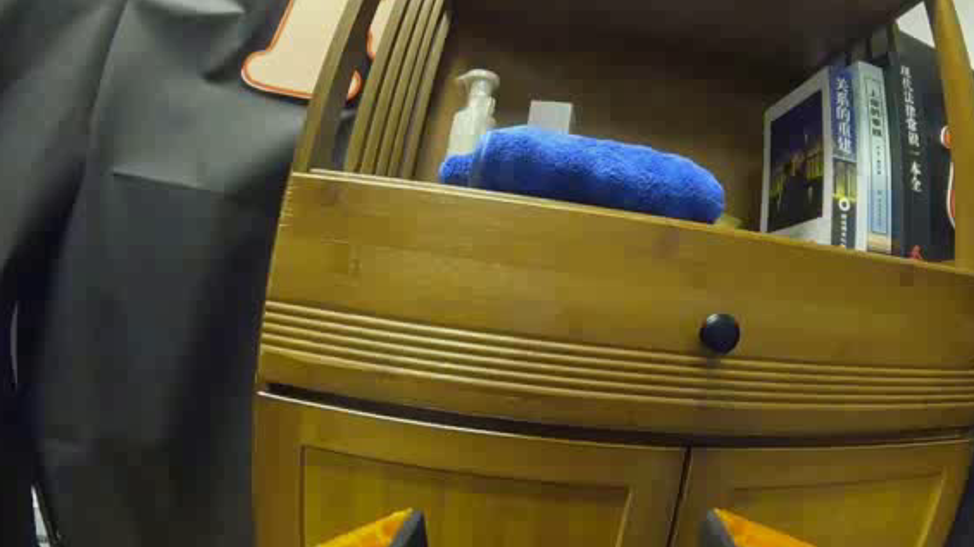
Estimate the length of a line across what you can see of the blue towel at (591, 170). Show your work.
True span ≈ 16.7 cm
Edge pixels: (472, 152), (721, 191)
Span in pixels = √((721 − 472)² + (191 − 152)²) = 252 px
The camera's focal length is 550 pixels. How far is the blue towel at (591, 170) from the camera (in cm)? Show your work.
Depth = focal length × true span ÷ span in pixels = 550 × 16.7 ÷ 252 = 36.4 cm
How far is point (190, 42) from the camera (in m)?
0.570
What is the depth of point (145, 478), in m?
0.481
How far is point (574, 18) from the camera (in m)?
0.695
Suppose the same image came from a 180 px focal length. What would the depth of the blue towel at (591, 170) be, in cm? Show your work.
Depth = focal length × true span ÷ span in pixels = 180 × 16.7 ÷ 252 = 11.9 cm
